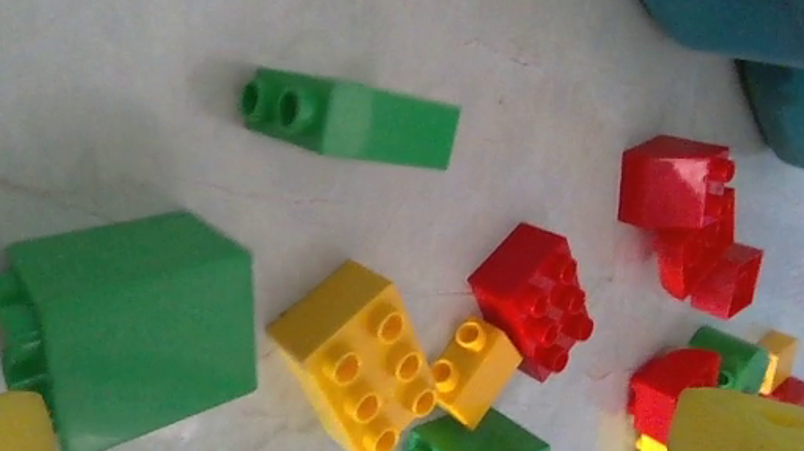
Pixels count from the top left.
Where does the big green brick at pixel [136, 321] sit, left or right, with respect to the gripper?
Left.
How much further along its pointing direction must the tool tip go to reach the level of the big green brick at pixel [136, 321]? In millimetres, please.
19 millimetres.
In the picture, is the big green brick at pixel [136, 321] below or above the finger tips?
Above.
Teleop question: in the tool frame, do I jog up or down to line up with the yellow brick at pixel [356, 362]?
Down.
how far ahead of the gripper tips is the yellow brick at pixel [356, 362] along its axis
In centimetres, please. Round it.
5 centimetres.
